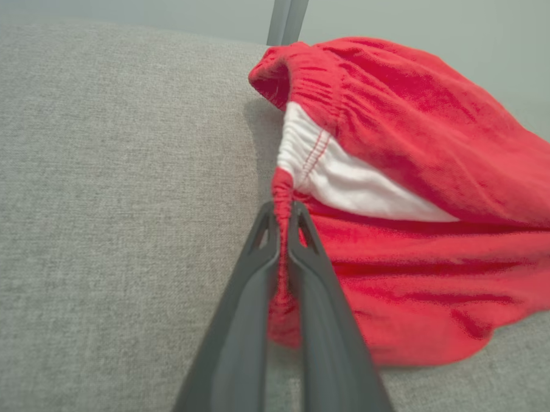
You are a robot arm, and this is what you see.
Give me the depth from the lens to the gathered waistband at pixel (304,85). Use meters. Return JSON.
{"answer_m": 0.143}
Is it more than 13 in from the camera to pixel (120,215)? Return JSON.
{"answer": false}
